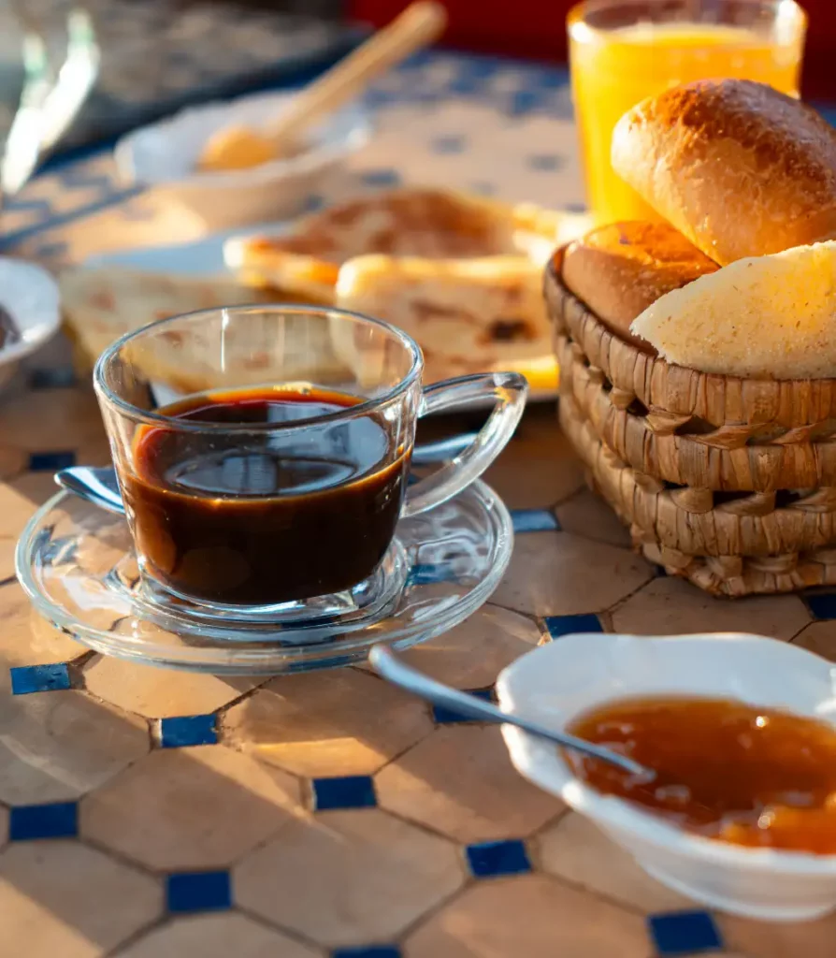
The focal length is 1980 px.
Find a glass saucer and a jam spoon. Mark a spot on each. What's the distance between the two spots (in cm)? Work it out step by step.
Glass saucer: pixel (227, 643), depth: about 51.8 cm
Jam spoon: pixel (487, 710), depth: about 46.7 cm
Offset across the image: about 6.7 cm
Depth offset = 51.8 - 46.7 = 5.1 cm
Distance = sqrt(offset across the image^2 + depth offset^2) = sqrt(6.7^2 + 5.1^2) = 8.4 cm
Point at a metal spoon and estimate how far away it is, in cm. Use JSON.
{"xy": [110, 492], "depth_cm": 57.6}
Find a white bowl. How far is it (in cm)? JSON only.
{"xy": [237, 187], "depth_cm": 82.0}
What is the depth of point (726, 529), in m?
0.549
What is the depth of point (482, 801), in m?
0.488
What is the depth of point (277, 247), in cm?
75.3
